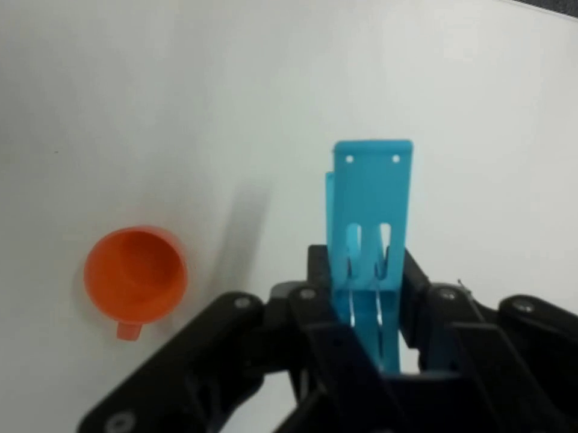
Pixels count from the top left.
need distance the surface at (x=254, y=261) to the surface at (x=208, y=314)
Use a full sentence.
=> The Euclidean distance from the surface at (x=254, y=261) to the surface at (x=208, y=314) measures 183mm.
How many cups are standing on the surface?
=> There is one cup on the surface.
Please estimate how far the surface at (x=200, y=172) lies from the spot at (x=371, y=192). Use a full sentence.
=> The distance of the surface at (x=200, y=172) from the spot at (x=371, y=192) is about 169mm.
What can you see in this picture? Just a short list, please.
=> An orange cup, a black gripper with blue fingers, a pale surface
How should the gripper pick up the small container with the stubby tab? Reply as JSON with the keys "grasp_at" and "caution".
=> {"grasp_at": "the rim or the stubby tab", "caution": "grip gently so it doesn't tip over or slide away"}
